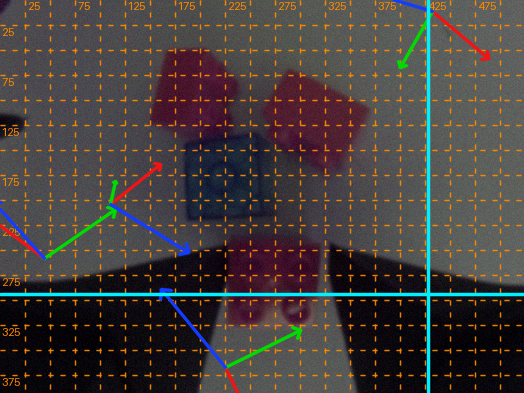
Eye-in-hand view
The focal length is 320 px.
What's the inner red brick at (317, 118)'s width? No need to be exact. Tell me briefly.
Something like 0.03 m.

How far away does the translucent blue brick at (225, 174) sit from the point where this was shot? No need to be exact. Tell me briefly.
Close to 0.12 m.

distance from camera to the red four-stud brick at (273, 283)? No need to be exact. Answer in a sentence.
It's about 0.13 m away.

